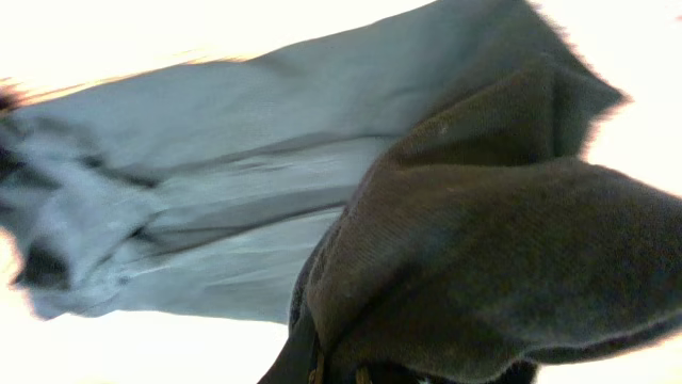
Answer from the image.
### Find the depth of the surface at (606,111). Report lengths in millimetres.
About 142mm.

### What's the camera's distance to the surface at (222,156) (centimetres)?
About 20.9cm.

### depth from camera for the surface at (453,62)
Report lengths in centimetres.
About 15.9cm.

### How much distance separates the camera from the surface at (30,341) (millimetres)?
About 392mm.

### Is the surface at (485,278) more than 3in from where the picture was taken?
Yes.

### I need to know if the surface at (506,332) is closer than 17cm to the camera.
Yes.

